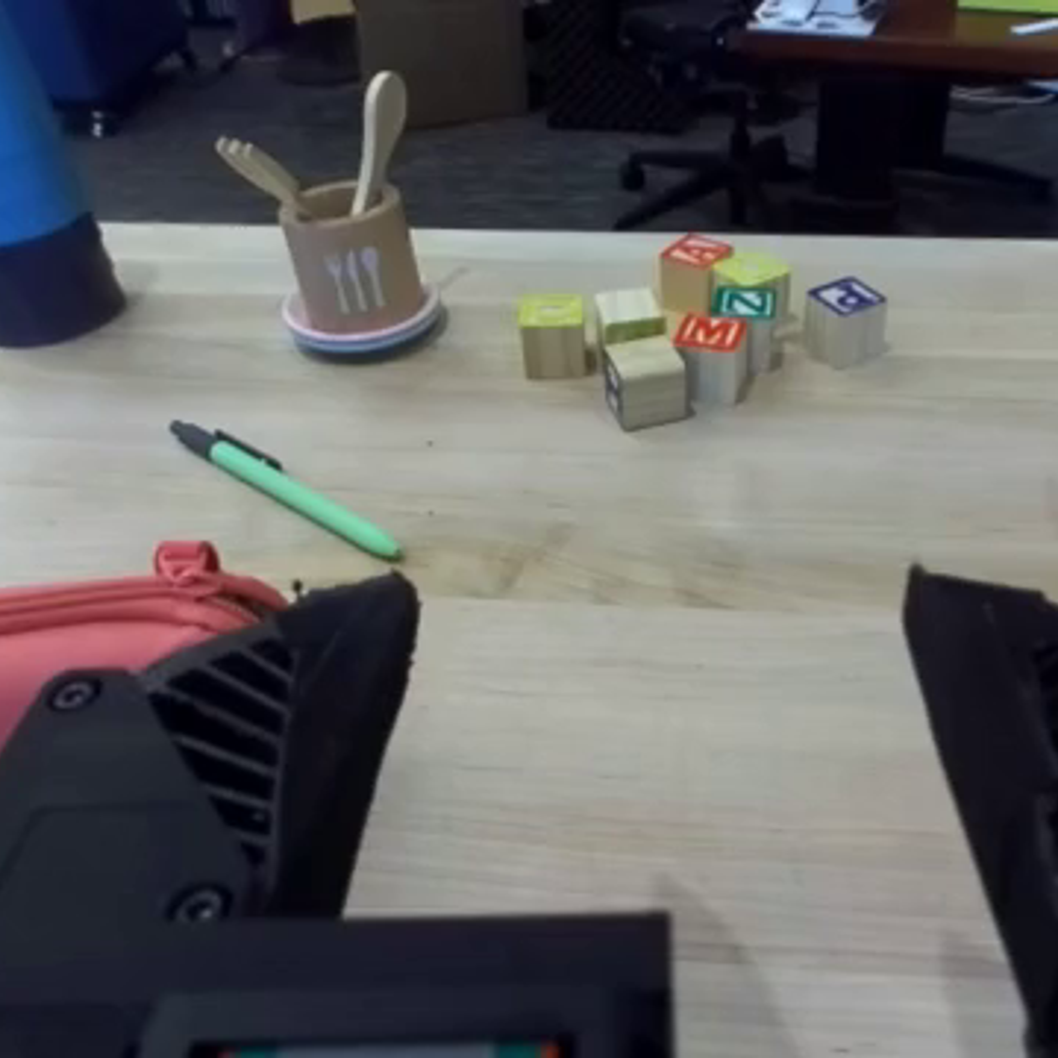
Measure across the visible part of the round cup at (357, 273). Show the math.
Real size ≈ 7.7 cm
Opposite edges: (333, 183), (373, 330)
Size in pixels = √((373 - 333)² + (330 - 183)²) = 152 px
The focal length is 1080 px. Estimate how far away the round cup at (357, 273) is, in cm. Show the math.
Distance = focal length × real size / size in pixels = 1080 × 7.7 / 152 = 54.7 cm
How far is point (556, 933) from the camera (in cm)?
9.6
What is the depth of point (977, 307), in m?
0.567
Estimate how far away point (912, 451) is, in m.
0.473
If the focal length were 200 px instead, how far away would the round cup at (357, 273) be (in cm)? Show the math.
Distance = focal length × real size / size in pixels = 200 × 7.7 / 152 = 10.1 cm
